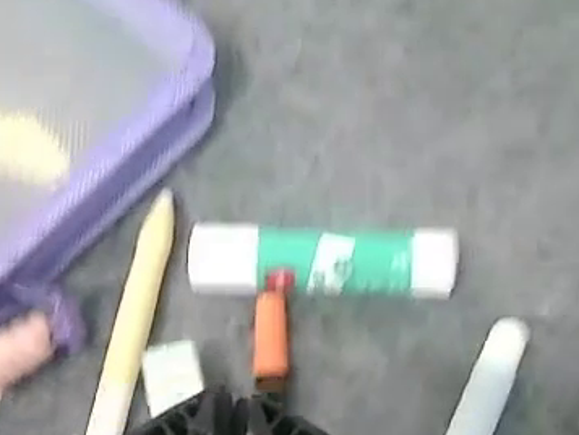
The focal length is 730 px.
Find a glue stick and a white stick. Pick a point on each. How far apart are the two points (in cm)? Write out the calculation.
Glue stick: pixel (323, 260), depth: about 22.4 cm
White stick: pixel (474, 416), depth: about 21.2 cm
Gap across the image: about 6.2 cm
Depth gap = 22.4 - 21.2 = 1.2 cm
Total distance = sqrt(gap across the image^2 + depth gap^2) = sqrt(6.2^2 + 1.2^2) = 6.3 cm
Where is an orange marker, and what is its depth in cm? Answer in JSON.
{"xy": [271, 335], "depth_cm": 22.5}
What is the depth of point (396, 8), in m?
0.27
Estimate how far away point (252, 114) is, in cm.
26.5
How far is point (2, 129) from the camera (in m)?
0.28
